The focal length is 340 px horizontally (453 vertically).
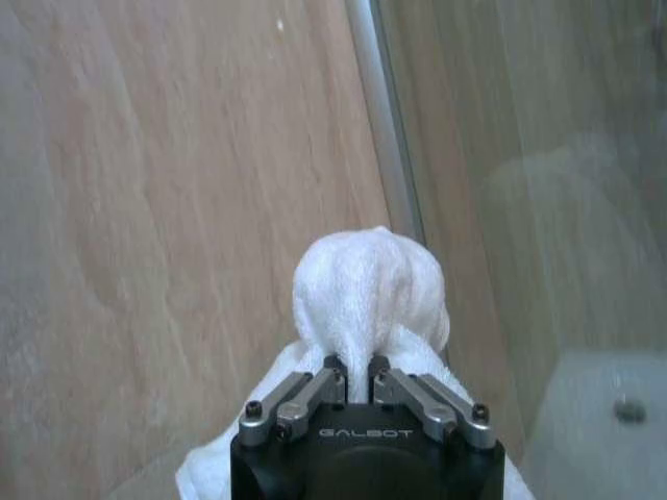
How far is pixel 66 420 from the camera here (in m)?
0.260

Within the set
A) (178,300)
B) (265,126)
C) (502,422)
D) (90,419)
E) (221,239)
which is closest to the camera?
(90,419)

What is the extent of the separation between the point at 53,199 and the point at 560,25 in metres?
0.529

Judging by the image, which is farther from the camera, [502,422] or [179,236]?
[502,422]

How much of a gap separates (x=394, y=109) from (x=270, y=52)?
0.684ft

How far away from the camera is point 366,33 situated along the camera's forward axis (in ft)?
1.762

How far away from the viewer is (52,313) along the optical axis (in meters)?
0.261

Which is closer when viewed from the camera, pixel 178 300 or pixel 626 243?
pixel 178 300

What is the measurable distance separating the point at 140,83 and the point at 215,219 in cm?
11.5

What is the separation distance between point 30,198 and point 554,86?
533 mm

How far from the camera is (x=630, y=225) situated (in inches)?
15.15

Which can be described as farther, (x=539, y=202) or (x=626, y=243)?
(x=539, y=202)

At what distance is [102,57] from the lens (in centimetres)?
30.1

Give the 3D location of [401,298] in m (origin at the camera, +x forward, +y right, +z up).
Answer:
(0.236, 0.045, -0.023)

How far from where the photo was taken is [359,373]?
0.661ft

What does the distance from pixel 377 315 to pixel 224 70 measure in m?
0.287

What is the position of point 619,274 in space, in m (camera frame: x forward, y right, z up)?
(0.398, 0.333, -0.018)

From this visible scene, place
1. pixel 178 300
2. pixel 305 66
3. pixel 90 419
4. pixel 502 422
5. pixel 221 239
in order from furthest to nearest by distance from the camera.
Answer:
pixel 502 422 > pixel 305 66 > pixel 221 239 > pixel 178 300 > pixel 90 419

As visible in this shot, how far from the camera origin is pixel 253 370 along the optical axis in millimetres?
366

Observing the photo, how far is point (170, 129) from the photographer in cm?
33.4

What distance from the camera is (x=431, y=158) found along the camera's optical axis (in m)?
0.525

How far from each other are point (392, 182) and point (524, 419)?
0.331 meters

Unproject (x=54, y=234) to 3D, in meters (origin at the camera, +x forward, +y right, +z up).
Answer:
(0.266, -0.221, 0.011)
